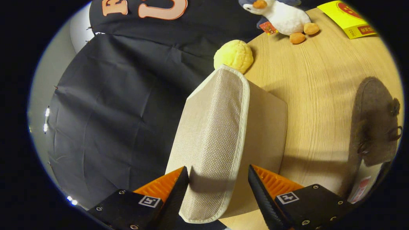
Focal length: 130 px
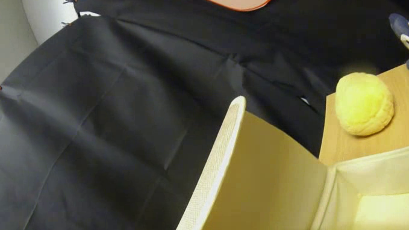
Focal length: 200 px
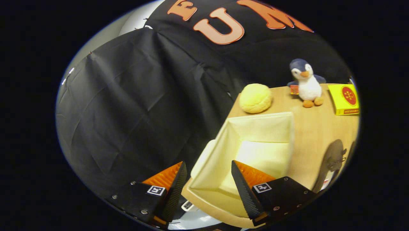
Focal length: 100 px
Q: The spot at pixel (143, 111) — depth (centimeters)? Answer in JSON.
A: {"answer_cm": 57.5}
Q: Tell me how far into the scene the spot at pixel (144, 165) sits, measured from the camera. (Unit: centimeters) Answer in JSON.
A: {"answer_cm": 53.4}
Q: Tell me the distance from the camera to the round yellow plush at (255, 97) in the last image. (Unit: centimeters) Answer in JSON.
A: {"answer_cm": 40.3}
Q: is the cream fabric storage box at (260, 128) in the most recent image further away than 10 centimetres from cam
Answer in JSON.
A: {"answer": true}
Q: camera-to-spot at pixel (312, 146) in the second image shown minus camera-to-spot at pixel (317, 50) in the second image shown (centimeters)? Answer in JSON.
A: {"answer_cm": 19.9}
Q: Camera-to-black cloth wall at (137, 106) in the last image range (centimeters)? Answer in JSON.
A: {"answer_cm": 55.5}
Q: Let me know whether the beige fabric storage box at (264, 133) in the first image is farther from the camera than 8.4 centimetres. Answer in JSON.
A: {"answer": true}
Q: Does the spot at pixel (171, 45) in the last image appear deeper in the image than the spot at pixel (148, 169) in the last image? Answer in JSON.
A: {"answer": true}
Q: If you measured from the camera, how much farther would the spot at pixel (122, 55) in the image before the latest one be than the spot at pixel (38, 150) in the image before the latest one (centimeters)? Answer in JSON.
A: {"answer_cm": 28.9}
